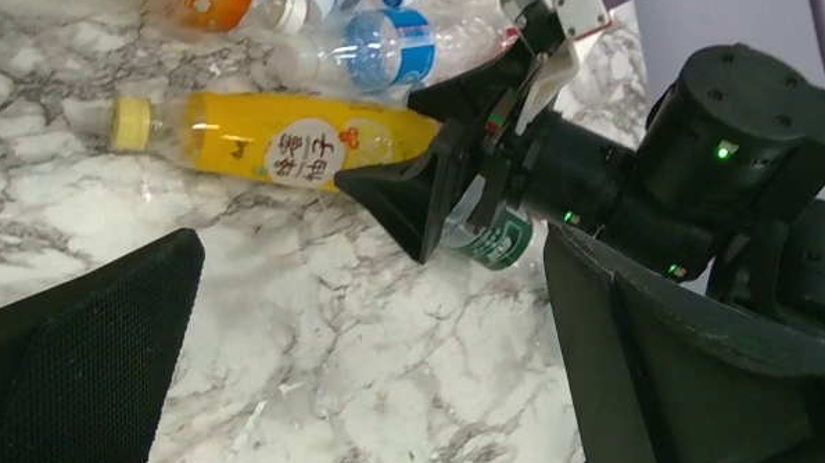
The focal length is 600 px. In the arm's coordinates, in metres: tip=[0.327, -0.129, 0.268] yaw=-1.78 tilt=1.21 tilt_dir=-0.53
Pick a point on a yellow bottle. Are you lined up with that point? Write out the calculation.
Yellow bottle: pixel (279, 137)
Going straight down, the gripper lands at: (90, 274)
Error right in the image ~ 0.086 m
Error up in the image ~ 0.084 m
Image right, in the arm's axes = (cos(yaw), sin(yaw)) = (cos(-1.78), sin(-1.78)) = (-0.208, -0.978)
Image up, in the arm's axes = (-sin(yaw), cos(yaw)) = (0.978, -0.208)
Move = error right * image right + error up * image up = 0.086 * (-0.208, -0.978) + 0.084 * (0.978, -0.208) = (0.064, -0.102) m
Goal = tip + move = (0.327, -0.129) + (0.064, -0.102) = (0.391, -0.231) m
Distance to move = sqrt(0.064**2 + (-0.102)**2) = 0.120 m
Lined up (within 0.02 m)? 0.120 >= 0.02, so no
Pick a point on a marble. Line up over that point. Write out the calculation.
Marble: pixel (368, 373)
Going straight down, the gripper lands at: (90, 274)
Error right in the image ~ 0.203 m
Error up in the image ~ -0.068 m
Image right, in the arm's axes = (cos(yaw), sin(yaw)) = (cos(-1.78), sin(-1.78)) = (-0.208, -0.978)
Image up, in the arm's axes = (-sin(yaw), cos(yaw)) = (0.978, -0.208)
Move = error right * image right + error up * image up = 0.203 * (-0.208, -0.978) + (-0.068) * (0.978, -0.208) = (-0.109, -0.184) m
Goal = tip + move = (0.327, -0.129) + (-0.109, -0.184) = (0.218, -0.313) m
Distance to move = sqrt((-0.109)**2 + (-0.184)**2) = 0.214 m
Already lined up (within 0.02 m)? 0.214 >= 0.02, so no
